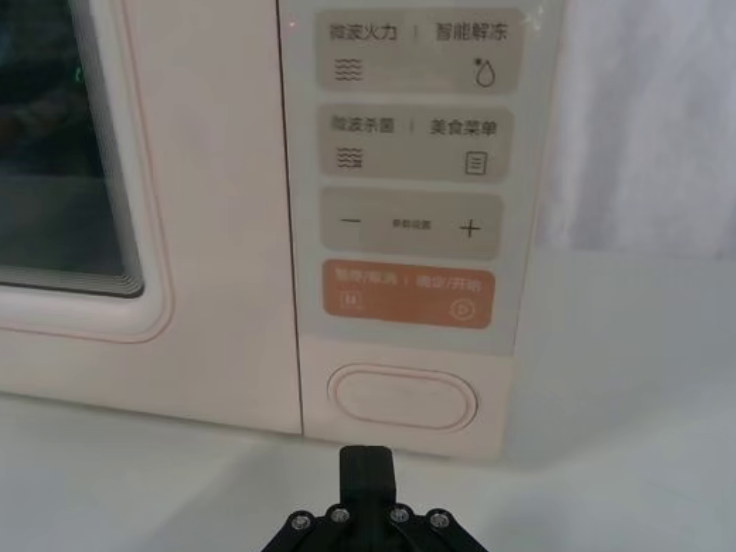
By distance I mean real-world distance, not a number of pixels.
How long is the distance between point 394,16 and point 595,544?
19.9cm

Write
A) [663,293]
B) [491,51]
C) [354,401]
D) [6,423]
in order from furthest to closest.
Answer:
[663,293] > [6,423] > [354,401] > [491,51]

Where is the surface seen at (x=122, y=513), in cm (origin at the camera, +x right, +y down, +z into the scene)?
(-9.8, 9.5, 21.7)

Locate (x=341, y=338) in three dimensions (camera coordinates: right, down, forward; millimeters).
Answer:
(-10, 24, 209)

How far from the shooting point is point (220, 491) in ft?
0.746

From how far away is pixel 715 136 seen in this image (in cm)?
45.8

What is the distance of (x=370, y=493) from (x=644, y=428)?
0.178 m

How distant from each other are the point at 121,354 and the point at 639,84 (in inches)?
16.95

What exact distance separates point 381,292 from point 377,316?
10 millimetres

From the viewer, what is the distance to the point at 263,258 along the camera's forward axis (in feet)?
0.651

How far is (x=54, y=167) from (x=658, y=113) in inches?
17.52

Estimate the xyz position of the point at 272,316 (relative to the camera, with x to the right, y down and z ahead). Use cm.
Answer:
(-3.6, 1.5, 21.0)

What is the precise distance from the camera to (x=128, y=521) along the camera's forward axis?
0.213m

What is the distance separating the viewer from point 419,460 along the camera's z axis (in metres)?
0.247

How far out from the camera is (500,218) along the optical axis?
0.178 meters

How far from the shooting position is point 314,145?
175 millimetres

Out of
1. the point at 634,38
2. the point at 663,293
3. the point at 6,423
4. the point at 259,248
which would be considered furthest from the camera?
the point at 634,38

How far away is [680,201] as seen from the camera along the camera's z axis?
1.597 ft

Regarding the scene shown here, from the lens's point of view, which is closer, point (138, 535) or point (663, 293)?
point (138, 535)

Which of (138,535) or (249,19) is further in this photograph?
(138,535)

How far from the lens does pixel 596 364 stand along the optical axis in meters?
0.309

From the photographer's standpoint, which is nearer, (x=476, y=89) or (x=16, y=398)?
(x=476, y=89)
